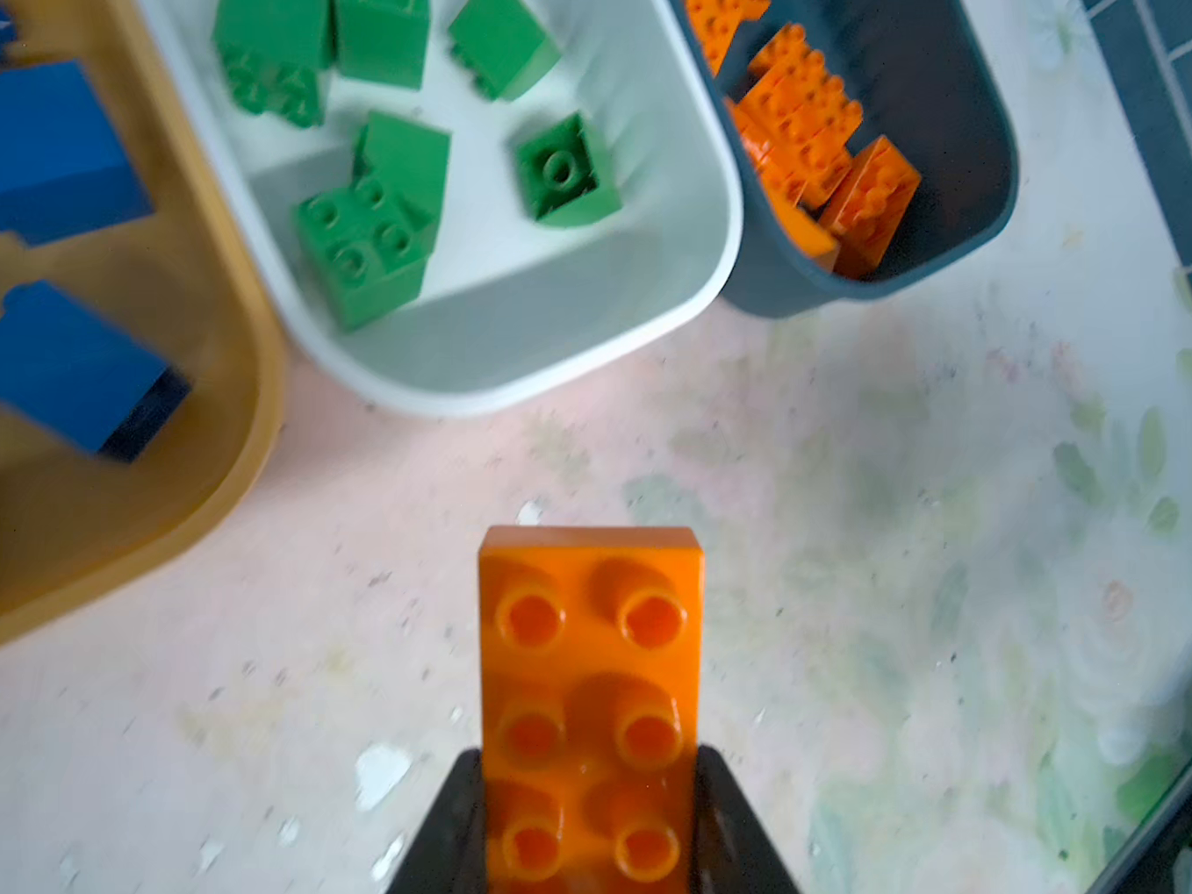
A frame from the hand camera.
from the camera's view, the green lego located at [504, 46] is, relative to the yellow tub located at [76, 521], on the right.
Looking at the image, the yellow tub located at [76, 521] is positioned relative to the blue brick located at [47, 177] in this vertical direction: down.
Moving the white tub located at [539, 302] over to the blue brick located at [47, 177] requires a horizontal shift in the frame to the left.
